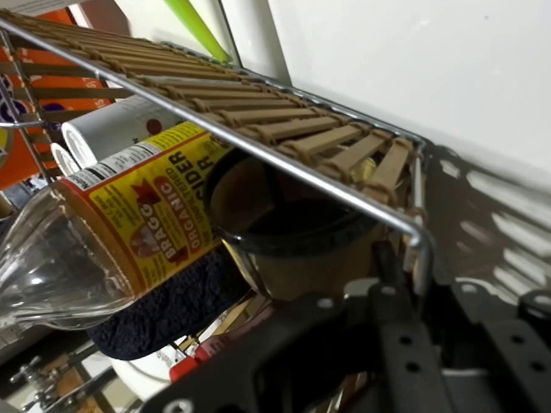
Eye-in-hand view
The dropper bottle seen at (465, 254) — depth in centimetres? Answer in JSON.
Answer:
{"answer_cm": null}
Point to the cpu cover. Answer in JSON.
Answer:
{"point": null}
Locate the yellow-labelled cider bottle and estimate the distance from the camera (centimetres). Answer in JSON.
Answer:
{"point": [150, 207], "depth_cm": 23.3}
